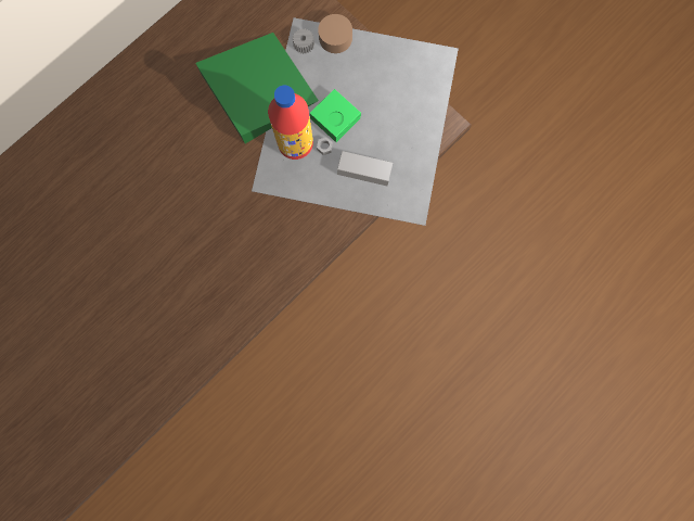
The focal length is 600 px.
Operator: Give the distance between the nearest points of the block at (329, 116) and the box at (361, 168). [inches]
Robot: 1.1
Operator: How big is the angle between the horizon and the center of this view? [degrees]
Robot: 80
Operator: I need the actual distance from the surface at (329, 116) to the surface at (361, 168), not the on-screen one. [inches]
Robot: 4.4
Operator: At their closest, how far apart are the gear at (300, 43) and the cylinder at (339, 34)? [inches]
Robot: 0.4
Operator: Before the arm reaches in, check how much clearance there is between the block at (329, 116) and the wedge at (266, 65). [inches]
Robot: 0.5
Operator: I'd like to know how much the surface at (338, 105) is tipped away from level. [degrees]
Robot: 1
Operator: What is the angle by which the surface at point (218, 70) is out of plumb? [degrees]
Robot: 76
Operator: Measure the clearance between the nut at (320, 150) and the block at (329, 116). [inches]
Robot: 0.3
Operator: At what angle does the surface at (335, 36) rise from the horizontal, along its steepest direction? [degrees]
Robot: 0
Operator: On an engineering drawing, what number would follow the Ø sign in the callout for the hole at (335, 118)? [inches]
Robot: 1.1
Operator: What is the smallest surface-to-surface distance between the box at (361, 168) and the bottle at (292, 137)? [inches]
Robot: 2.2
